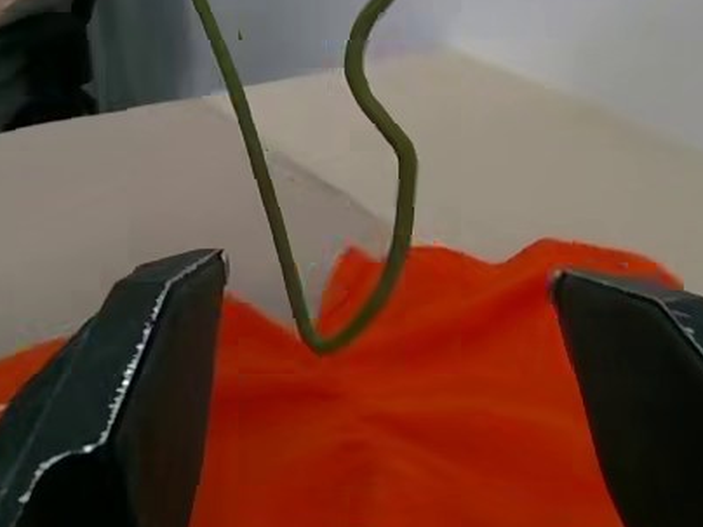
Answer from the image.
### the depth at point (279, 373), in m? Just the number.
0.321

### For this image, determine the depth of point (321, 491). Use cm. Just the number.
27.9

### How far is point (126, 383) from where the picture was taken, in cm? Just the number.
6.3

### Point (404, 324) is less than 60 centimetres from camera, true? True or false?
true

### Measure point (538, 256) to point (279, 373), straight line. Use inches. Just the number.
7.2

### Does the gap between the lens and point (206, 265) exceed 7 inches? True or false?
false

